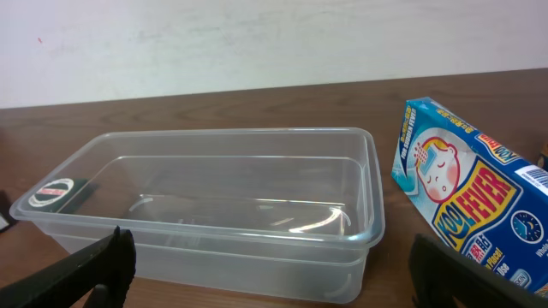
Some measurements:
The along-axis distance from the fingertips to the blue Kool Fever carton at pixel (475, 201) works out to 11.2 cm.
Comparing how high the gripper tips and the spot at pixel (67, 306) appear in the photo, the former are higher.
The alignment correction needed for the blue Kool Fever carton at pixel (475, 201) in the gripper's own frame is 16.1 cm to the right and 5.4 cm down.
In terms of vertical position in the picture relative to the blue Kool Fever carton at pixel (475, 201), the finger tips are further down.
